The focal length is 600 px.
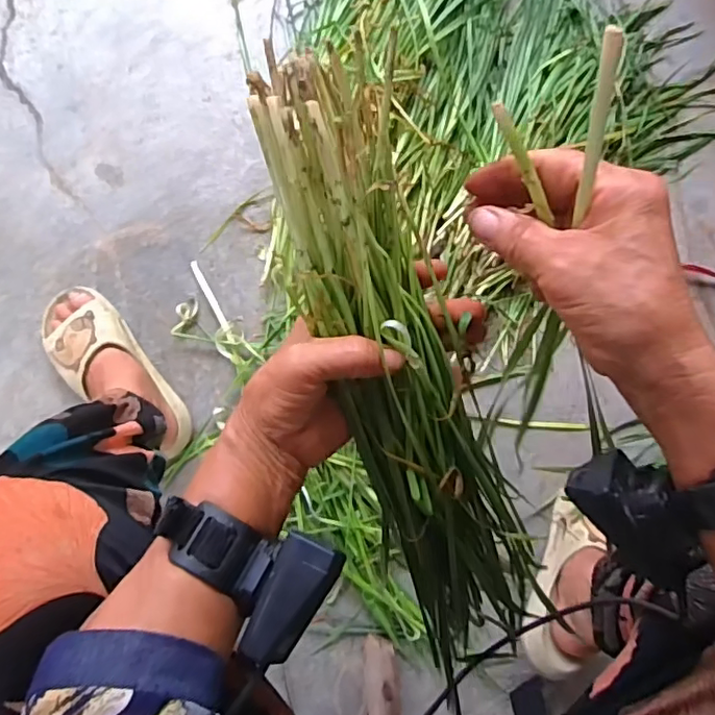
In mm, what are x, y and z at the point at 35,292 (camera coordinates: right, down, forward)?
(-429, -87, 793)

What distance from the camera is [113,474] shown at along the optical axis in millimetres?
438

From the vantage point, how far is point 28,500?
1.115ft

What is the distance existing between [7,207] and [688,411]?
871 millimetres

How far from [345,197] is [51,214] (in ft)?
2.20

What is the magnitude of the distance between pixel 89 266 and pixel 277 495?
58.1 cm

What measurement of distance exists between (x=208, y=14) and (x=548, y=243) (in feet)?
2.56

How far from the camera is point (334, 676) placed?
2.414 ft

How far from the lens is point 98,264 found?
2.621ft

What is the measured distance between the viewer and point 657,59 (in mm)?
866

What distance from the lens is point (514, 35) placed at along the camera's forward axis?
0.85 m

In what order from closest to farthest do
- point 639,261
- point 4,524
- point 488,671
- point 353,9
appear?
point 639,261 < point 4,524 < point 488,671 < point 353,9

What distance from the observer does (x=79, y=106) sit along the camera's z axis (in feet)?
2.73

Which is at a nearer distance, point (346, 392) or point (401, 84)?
point (346, 392)

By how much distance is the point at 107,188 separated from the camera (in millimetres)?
821

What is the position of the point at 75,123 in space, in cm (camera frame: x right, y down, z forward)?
(-39.4, -32.7, 83.2)

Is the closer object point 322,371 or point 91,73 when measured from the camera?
point 322,371

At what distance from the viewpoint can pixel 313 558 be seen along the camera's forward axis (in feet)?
1.06

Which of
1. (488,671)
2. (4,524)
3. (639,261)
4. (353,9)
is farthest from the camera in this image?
(353,9)

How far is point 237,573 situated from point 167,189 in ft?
2.08

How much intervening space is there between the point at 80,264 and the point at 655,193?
73.1 centimetres

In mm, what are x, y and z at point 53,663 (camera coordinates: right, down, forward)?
(-154, 155, 301)

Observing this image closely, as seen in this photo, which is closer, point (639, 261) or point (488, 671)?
point (639, 261)
